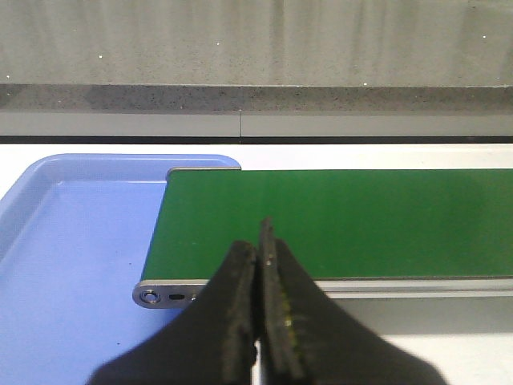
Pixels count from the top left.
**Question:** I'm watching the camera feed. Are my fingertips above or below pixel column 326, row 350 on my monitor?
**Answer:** above

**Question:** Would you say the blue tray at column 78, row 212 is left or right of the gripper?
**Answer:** left

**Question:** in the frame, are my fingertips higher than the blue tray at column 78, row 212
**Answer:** no

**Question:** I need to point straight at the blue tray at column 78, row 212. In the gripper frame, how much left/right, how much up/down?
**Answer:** left 7.9 inches, down 5.0 inches

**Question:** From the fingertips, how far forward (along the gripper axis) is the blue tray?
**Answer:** approx. 12.6 inches

